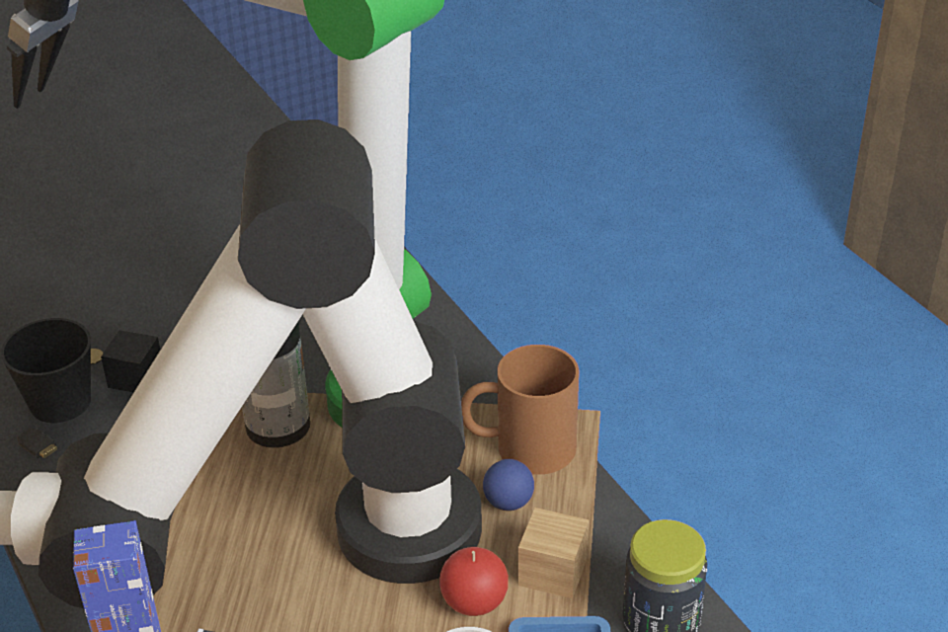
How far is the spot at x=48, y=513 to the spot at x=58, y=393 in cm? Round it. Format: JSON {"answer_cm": 27}
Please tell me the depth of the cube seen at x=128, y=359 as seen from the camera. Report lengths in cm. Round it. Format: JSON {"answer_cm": 155}
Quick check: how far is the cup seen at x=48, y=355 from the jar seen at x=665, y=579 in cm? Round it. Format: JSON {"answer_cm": 70}
